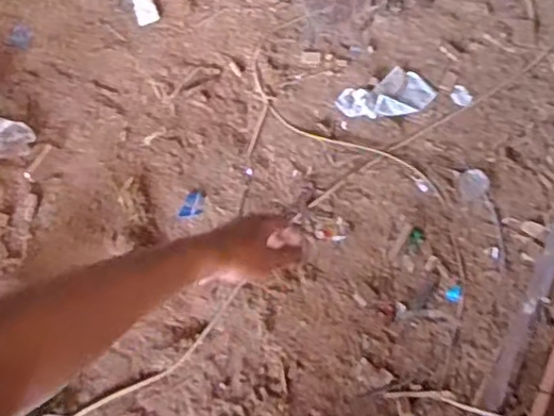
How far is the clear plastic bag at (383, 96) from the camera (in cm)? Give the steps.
Opposite edges: (345, 117), (425, 81)
Actual span ≈ 25.3 cm
Apparent span = √((425 − 345)² + (117 − 81)²) = 88 px
Focal length ≈ 650 px
Depth = focal length × actual span / apparent span = 650 × 25.3 / 88 = 186.9 cm
